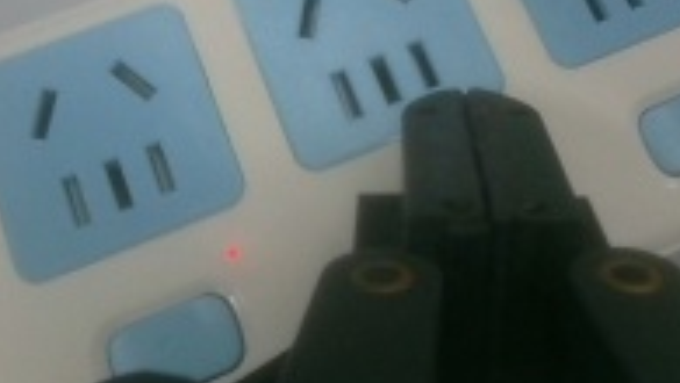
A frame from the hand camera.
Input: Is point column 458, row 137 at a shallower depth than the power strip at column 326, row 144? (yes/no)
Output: Yes.
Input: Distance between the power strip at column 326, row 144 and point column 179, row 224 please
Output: ~24 millimeters.
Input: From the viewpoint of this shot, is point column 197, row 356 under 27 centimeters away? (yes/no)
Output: Yes.
